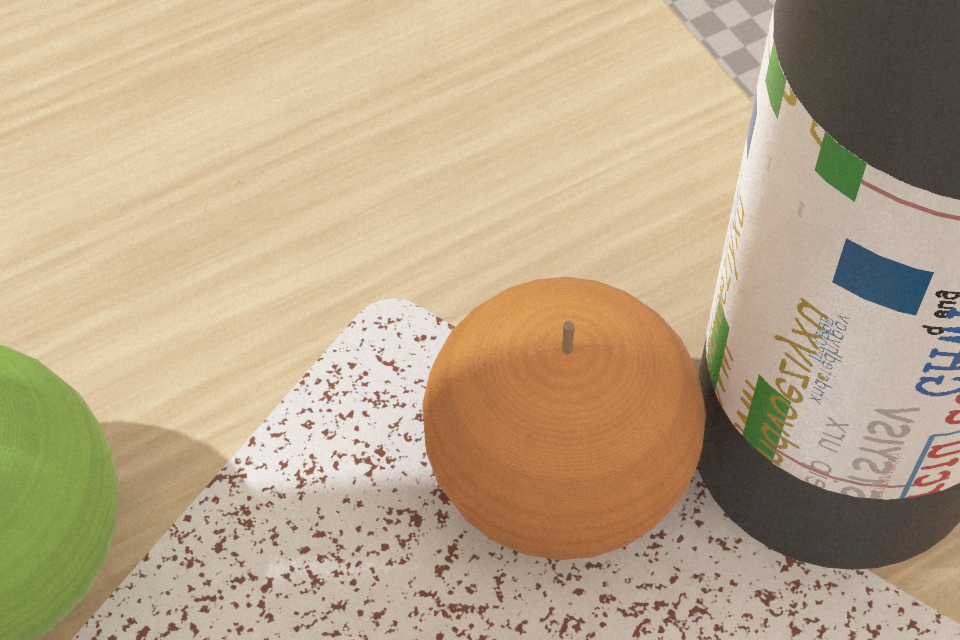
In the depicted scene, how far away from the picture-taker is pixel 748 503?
37.4 centimetres

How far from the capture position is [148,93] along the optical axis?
1.534 ft

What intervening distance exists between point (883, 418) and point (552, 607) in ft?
0.33

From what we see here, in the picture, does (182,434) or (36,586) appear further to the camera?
(182,434)

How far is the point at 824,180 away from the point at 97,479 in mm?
177

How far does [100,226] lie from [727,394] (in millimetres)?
194

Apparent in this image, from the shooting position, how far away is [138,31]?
482 millimetres

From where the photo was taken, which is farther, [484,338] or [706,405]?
[706,405]

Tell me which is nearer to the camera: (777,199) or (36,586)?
(777,199)

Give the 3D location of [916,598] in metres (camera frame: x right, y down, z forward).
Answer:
(0.108, 0.069, 0.375)

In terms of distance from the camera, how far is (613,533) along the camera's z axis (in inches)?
13.71

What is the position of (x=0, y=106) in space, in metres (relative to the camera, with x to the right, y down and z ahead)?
(-0.146, -0.065, 0.466)

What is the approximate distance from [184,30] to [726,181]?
0.18m

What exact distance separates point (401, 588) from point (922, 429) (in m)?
0.14

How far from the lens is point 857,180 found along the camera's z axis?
0.863ft

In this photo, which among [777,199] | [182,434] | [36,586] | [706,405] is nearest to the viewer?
[777,199]

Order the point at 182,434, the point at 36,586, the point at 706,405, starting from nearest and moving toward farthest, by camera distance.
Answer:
the point at 36,586
the point at 706,405
the point at 182,434

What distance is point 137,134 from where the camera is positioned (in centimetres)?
45.9

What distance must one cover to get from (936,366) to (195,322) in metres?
0.21

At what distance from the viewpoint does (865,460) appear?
332 millimetres

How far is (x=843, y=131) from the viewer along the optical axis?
25.8 centimetres

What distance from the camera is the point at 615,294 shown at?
0.36 metres

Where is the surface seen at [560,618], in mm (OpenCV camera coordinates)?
(20, 73, 374)
